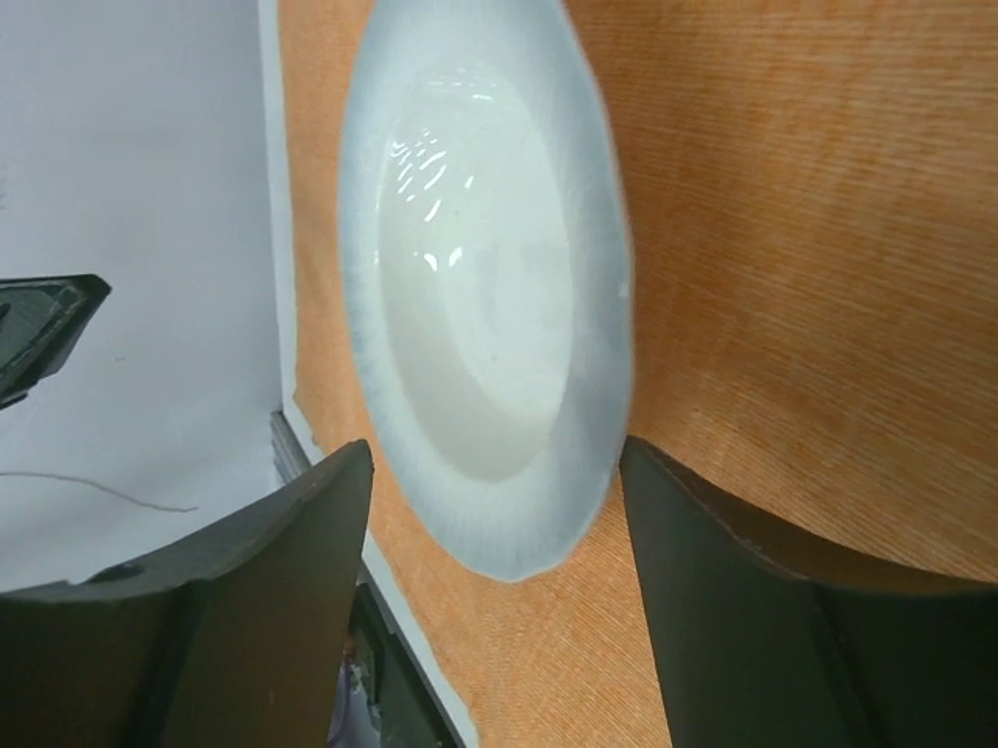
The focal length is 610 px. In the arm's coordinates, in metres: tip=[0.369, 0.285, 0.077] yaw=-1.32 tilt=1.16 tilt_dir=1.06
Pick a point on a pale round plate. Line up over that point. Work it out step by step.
Pale round plate: at (487, 234)
Going straight down, the gripper lands at: (658, 422)
Error right in the image ~ -0.071 m
Error up in the image ~ 0.055 m
Image right, in the arm's axes = (cos(yaw), sin(yaw)) = (cos(-1.32), sin(-1.32)) = (0.248, -0.969)
Image up, in the arm's axes = (-sin(yaw), cos(yaw)) = (0.969, 0.248)
Move = error right * image right + error up * image up = -0.071 * (0.248, -0.969) + 0.055 * (0.969, 0.248) = (0.036, 0.082) m
Goal = tip + move = (0.369, 0.285) + (0.036, 0.082) = (0.405, 0.367) m
Length of the move = sqrt(0.036**2 + 0.082**2) = 0.090 m
Lined up before moving (within 0.02 m)? 0.090 >= 0.02, so no
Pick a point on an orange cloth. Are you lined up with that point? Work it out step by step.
Orange cloth: at (808, 155)
Going straight down, the gripper lands at: (658, 422)
Error right in the image ~ 0.041 m
Error up in the image ~ 0.068 m
Image right, in the arm's axes = (cos(yaw), sin(yaw)) = (cos(-1.32), sin(-1.32)) = (0.248, -0.969)
Image up, in the arm's axes = (-sin(yaw), cos(yaw)) = (0.969, 0.248)
Move = error right * image right + error up * image up = 0.041 * (0.248, -0.969) + 0.068 * (0.969, 0.248) = (0.076, -0.023) m
Goal = tip + move = (0.369, 0.285) + (0.076, -0.023) = (0.445, 0.262) m
Length of the move = sqrt(0.076**2 + (-0.023)**2) = 0.079 m
Lined up (within 0.02 m)? 0.079 >= 0.02, so no
